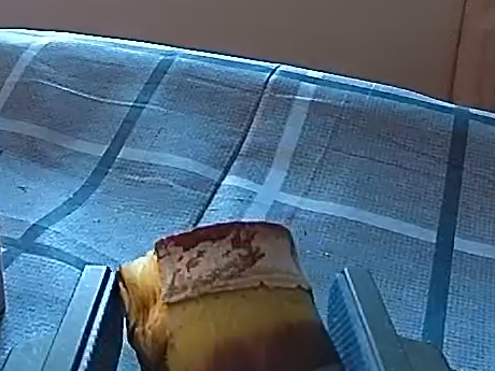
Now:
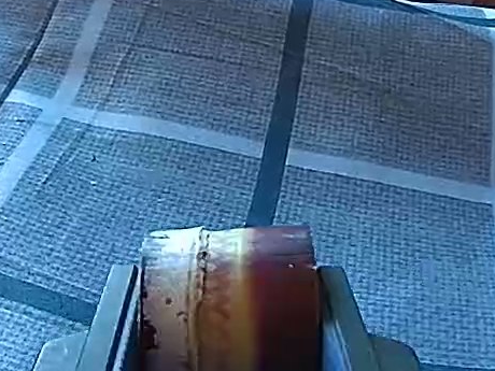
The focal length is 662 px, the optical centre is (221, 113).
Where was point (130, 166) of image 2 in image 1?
[334, 241]
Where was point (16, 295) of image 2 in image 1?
hidden
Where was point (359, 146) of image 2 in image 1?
out of view
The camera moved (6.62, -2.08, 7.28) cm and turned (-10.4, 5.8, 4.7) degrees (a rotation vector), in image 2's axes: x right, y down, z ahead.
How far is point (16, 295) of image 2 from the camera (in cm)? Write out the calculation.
In image 1: hidden, so can't triangulate
Depth by eye: about 21.5 cm
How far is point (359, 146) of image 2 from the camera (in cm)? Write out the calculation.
In image 1: out of view, so can't triangulate
Depth by eye: about 29.2 cm
